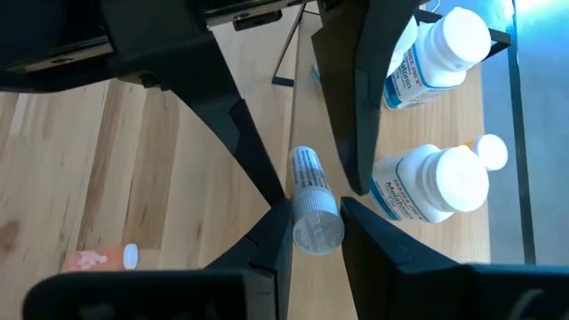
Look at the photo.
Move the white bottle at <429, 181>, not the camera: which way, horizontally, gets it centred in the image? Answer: left
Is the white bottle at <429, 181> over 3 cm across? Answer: yes
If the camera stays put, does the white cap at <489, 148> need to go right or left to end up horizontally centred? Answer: left
